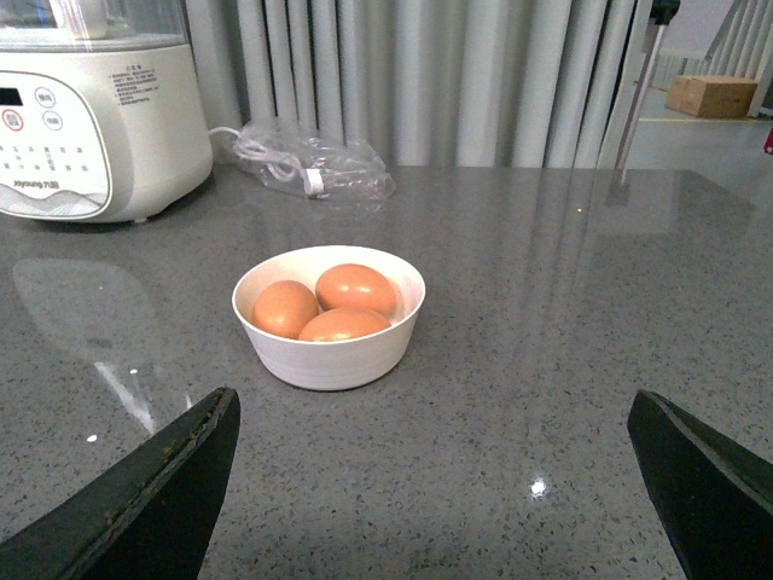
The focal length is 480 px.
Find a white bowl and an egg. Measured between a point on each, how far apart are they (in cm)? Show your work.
White bowl: at (339, 365), depth ~ 26.4 cm
Egg: at (333, 325), depth ~ 27.2 cm
Gap across the image ~ 2.2 cm
Depth gap = 27.2 - 26.4 = 0.8 cm
Total distance = sqrt(gap across the image**2 + depth gap**2) = sqrt(2.2**2 + 0.8**2) = 2.3 cm
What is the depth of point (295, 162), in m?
0.625
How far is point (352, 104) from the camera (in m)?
0.665
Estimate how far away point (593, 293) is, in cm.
39.0
